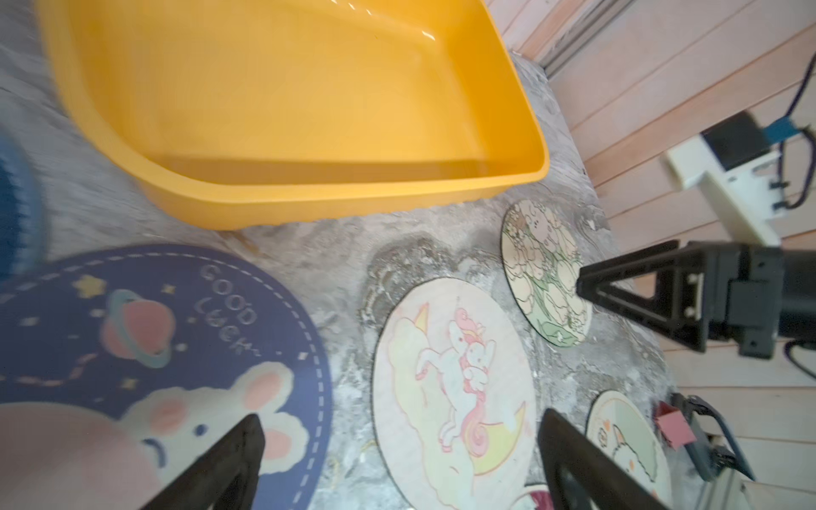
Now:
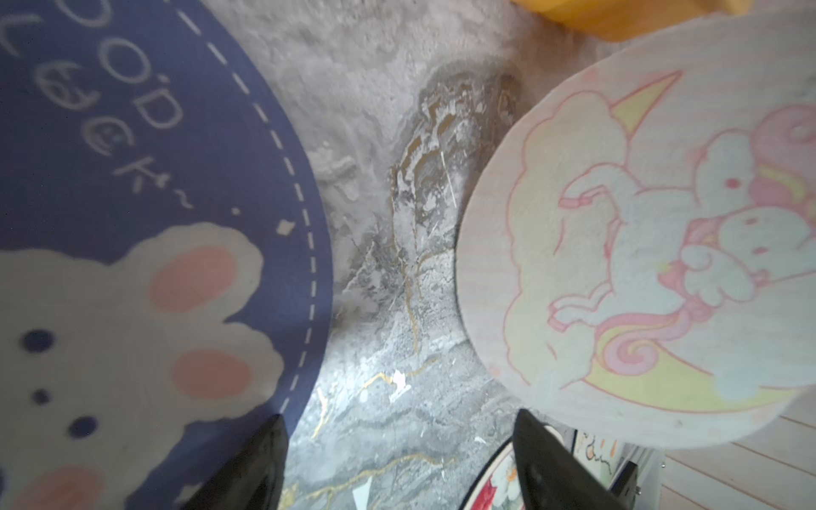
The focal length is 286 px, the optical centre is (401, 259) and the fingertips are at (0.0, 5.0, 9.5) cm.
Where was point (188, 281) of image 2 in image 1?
[259, 392]
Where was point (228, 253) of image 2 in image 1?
[276, 374]
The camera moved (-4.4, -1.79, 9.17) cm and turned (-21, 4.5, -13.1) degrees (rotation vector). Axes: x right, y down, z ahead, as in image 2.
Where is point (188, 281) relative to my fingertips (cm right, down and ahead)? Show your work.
In image 1: (259, 392)
Lens distortion: small
Corrected for the turn = (259, 392) rotated by (21, -4.5, 13.1) degrees = (228, 247)
Parallax in x = 228 − 188 = 40 px
Pixels from centre = 228 − 401 = -173 px
Depth = (focal length × move right − pixels from centre × move ahead) ÷ parallax = (286 × (-4.4) − (-173) × 9.17) ÷ 40 = (-1258.4 − (-1586.41)) ÷ 40 = 328.01 ÷ 40 = 8.2 cm
Right of the camera = (x − centre x) × depth ÷ focal length = (188 − 401) × 8.2 ÷ 286 = -6.1 cm
Down from the camera = (y − centre y) × depth ÷ focal length = (281 − 259) × 8.2 ÷ 286 = 0.6 cm
Offset = (right, down, depth) − fingertips = (-6.1, 0.6, 8.2) − (0.0, 5.0, 9.5) = (-6.1, -4.4, -1.3) cm
Between the fingers? no
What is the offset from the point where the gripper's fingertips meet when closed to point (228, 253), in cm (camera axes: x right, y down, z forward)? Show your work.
In image 1: (276, 374)
Lens distortion: small, but non-square pixels can throw off triangulation
Estimated depth ≈ 8.6 cm
Right of the camera = (x − centre x) × depth ÷ focal length = (228 − 401) × 8.6 ÷ 286 = -5.2 cm
Down from the camera = (y − centre y) × depth ÷ focal length = (253 − 259) × 8.6 ÷ 286 = -0.2 cm
Offset = (right, down, depth) − fingertips = (-5.2, -0.2, 8.6) − (0.0, 5.0, 9.5) = (-5.2, -5.2, -0.9) cm
Between the fingers? no
